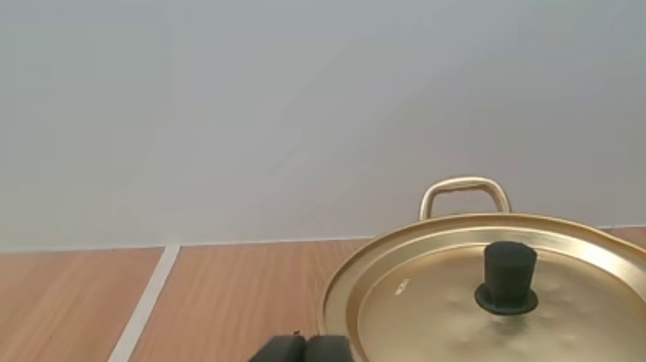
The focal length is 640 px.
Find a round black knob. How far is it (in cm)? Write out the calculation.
Position in the image: (504, 294)
Opposite edges: (506, 242), (506, 315)
Size in the image = 315 - 242 = 73 px
True size ≈ 3.2 cm
Depth = focal length * true size / size in the image = 640 * 3.2 / 73 = 28.1 cm
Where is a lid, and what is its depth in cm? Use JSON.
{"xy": [504, 326], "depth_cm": 26.1}
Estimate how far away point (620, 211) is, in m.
0.494
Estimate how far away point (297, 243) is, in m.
0.493
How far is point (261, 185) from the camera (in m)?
0.472
